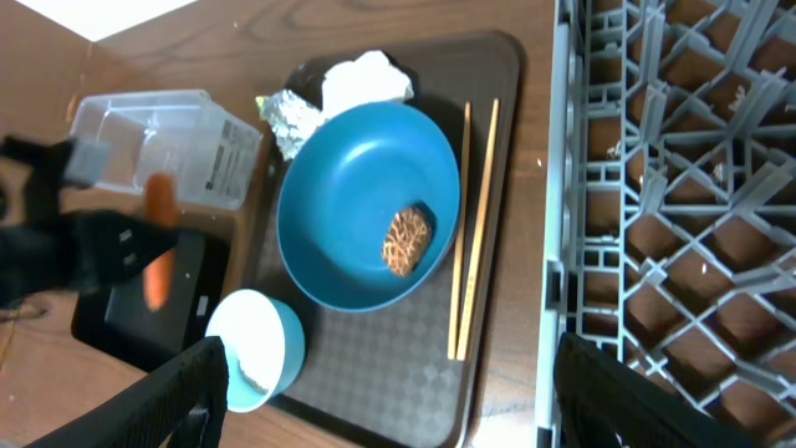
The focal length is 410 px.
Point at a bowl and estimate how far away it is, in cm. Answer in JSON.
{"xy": [371, 168], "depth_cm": 43.8}
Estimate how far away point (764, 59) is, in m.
0.289
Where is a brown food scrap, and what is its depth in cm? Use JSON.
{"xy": [407, 238], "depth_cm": 37.5}
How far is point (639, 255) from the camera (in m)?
0.303
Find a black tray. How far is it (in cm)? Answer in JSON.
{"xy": [379, 390], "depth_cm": 38.5}
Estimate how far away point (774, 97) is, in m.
0.225
